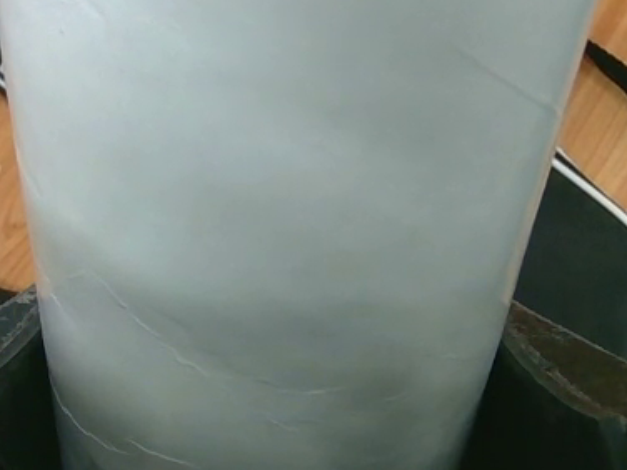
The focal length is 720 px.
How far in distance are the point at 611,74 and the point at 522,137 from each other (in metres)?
0.30

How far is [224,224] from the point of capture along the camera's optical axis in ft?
0.23

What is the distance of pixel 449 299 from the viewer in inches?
3.13

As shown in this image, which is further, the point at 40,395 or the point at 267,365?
the point at 40,395

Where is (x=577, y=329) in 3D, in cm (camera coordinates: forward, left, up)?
(29.3, -10.3, -3.6)

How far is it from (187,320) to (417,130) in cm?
3.1

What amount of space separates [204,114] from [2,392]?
4.6 cm

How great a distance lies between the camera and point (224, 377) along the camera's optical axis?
0.08 m

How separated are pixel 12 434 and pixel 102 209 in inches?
1.46

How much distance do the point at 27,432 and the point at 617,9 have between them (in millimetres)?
347

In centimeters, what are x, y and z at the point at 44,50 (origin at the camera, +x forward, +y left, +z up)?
(6.5, 2.5, 1.7)

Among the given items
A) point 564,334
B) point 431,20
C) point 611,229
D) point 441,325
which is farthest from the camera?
point 611,229

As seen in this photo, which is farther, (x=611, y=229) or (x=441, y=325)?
(x=611, y=229)

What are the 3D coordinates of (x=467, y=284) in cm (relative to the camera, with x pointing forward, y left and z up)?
(8.0, -1.7, -0.5)

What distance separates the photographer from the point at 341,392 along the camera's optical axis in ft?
0.27

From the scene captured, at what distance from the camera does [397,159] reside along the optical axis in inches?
2.62

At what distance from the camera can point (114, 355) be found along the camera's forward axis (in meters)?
0.08

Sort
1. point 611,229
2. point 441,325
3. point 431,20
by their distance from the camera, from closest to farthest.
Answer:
point 431,20 → point 441,325 → point 611,229

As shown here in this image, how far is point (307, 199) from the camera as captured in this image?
67mm

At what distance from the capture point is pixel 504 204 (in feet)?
0.25

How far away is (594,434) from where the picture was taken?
0.244ft

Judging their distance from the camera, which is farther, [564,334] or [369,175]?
[564,334]

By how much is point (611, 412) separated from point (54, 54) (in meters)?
0.07
